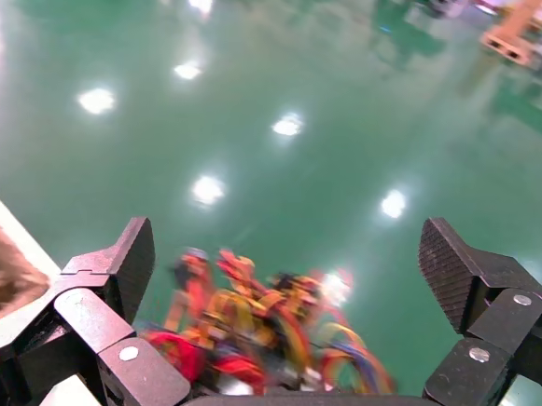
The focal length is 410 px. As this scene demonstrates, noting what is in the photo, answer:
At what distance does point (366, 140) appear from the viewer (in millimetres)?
2785

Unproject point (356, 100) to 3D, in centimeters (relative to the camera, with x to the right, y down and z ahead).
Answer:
(65.7, -79.2, 314.7)

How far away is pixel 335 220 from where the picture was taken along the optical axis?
6.944 feet

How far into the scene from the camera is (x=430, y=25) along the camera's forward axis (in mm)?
5369

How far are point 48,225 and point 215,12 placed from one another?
254.0cm

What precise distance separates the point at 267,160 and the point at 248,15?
6.387 ft

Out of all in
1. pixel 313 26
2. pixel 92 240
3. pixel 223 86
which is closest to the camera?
pixel 92 240

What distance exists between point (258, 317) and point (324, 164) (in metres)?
2.107

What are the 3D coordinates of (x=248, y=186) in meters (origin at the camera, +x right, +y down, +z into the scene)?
(-0.115, -0.083, 2.070)

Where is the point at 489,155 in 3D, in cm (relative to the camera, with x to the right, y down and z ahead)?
(173.8, -37.5, 327.8)

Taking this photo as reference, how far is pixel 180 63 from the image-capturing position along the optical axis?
2.646 meters

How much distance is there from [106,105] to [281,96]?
118.3 cm

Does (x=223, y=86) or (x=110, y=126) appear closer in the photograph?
(x=110, y=126)

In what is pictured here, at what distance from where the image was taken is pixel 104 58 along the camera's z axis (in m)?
2.401

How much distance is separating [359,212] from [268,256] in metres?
0.676

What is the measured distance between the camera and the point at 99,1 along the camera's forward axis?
2.845m

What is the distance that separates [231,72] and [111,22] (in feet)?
2.851

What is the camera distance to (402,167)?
270.2 centimetres

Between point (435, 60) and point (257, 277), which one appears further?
point (435, 60)

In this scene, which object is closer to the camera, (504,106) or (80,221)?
(80,221)

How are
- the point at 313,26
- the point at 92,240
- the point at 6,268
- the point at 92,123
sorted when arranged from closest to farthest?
the point at 6,268, the point at 92,240, the point at 92,123, the point at 313,26

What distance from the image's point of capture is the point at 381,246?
6.902 ft

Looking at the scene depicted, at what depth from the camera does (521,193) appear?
3.030m
